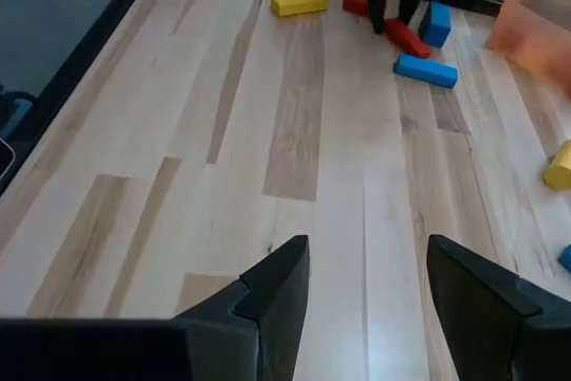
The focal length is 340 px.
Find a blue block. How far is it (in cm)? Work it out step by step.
Pixel: (426, 70)
Endpoints: (396, 62), (457, 79)
Size in the image = √((457 − 396)² + (79 − 62)²) = 63 px
Real size ≈ 7.8 cm
Distance = focal length × real size ÷ size in the image = 340 × 7.8 ÷ 63 = 42.1 cm
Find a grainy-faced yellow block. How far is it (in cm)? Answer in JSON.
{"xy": [565, 169], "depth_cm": 34.8}
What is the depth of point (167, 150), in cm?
29.7
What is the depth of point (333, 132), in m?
0.348
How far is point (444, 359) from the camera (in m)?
0.245
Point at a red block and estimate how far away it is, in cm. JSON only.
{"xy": [403, 37], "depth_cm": 45.1}
